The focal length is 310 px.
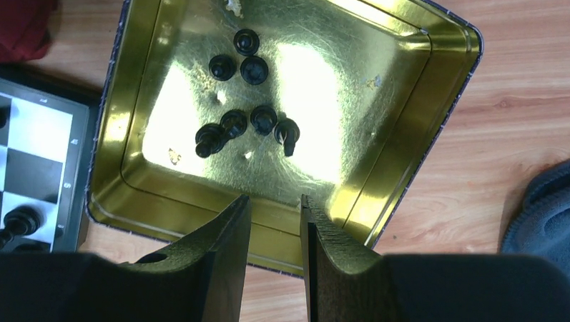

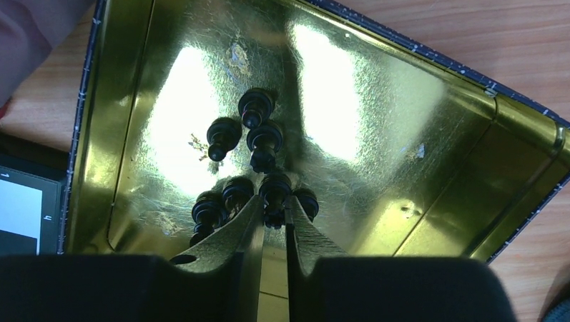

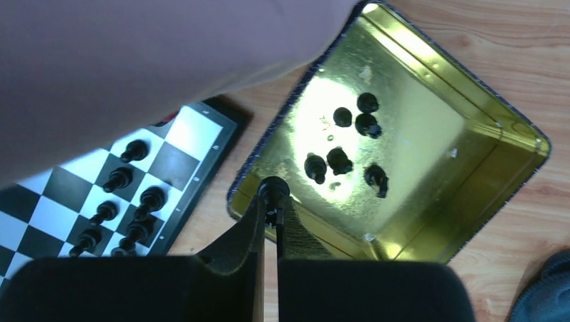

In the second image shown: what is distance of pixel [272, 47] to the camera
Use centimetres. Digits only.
14
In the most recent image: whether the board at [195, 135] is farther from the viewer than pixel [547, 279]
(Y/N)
N.
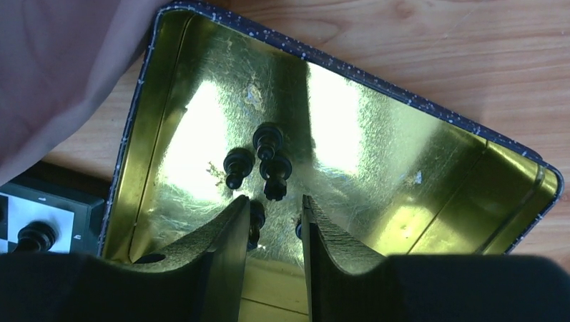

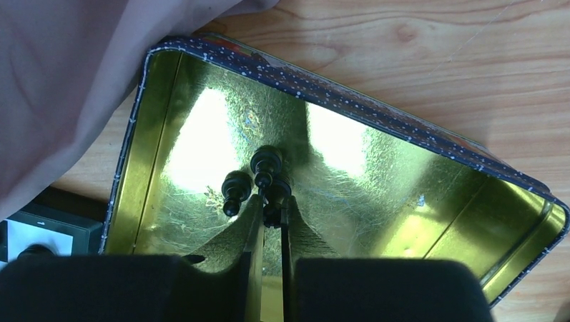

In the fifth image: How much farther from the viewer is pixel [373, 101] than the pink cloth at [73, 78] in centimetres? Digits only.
5
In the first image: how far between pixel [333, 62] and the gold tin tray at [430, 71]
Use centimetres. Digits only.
6
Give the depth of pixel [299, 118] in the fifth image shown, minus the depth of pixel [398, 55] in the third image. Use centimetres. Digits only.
-8
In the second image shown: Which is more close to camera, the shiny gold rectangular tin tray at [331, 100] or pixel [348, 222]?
shiny gold rectangular tin tray at [331, 100]
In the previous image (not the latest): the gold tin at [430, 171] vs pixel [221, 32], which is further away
gold tin at [430, 171]
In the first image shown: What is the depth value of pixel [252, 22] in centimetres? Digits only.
19
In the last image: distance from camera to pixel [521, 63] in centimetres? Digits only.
14
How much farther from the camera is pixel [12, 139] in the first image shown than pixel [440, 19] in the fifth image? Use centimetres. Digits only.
5
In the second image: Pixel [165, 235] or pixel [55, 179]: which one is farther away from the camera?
pixel [165, 235]
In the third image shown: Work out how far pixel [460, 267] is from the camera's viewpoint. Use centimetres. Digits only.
30
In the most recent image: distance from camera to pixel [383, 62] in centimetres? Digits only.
14
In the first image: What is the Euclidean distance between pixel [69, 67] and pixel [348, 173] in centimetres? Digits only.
20
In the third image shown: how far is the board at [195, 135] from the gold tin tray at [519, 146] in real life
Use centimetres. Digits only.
25
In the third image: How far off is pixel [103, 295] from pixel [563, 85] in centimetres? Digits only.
34
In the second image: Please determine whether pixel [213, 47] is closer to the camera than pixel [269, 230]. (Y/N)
Y.
